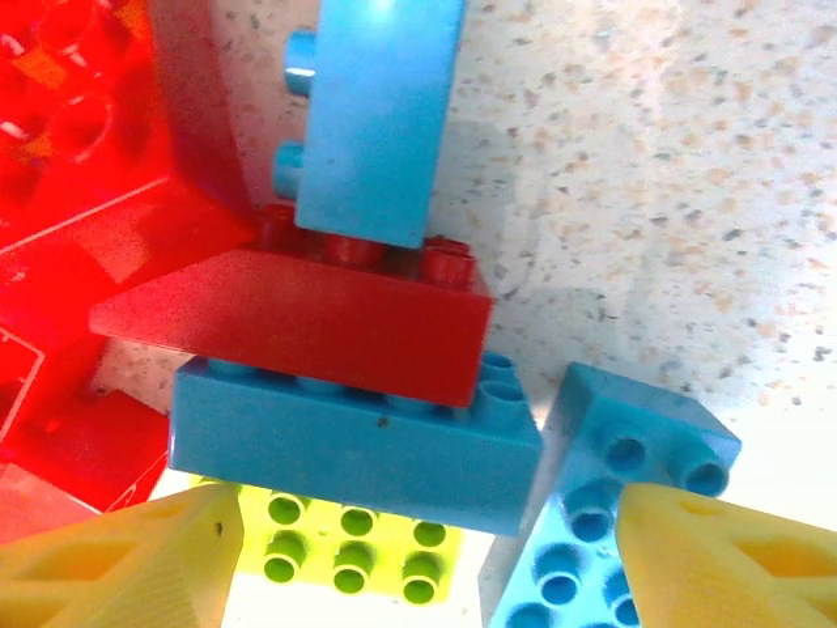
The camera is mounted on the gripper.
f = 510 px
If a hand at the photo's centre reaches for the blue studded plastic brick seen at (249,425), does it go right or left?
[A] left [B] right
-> [A]
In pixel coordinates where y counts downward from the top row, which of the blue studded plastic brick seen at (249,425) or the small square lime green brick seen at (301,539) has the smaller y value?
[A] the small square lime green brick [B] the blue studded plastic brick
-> [B]
